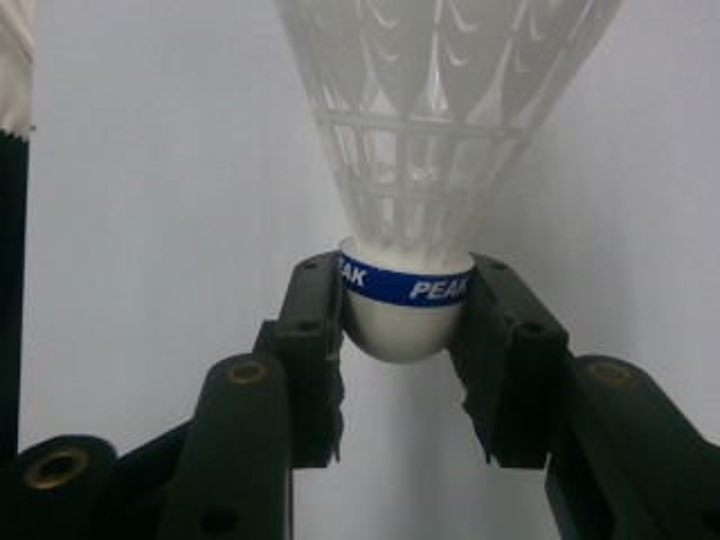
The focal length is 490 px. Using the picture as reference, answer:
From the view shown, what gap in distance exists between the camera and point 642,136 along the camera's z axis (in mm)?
199

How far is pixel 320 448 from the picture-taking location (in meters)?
0.075

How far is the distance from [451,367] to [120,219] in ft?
0.462

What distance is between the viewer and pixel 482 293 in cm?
8.1

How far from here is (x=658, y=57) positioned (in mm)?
203

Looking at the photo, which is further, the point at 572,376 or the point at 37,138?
the point at 37,138

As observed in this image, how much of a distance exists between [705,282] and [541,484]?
10.3 cm

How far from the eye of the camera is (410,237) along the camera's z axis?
0.070 m

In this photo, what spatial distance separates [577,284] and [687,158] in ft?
0.230

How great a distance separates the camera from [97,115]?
0.632 feet

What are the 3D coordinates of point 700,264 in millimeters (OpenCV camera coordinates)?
(135, -2, 195)

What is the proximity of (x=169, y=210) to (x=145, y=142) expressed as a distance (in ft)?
0.096

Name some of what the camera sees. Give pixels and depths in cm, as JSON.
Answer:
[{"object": "white plastic shuttlecock", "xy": [403, 280], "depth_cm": 7.2}]

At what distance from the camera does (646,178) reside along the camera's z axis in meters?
0.198

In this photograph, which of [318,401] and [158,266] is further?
[158,266]

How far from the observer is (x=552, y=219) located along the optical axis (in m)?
0.195

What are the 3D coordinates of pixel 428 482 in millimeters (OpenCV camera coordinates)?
(26, 80, 184)
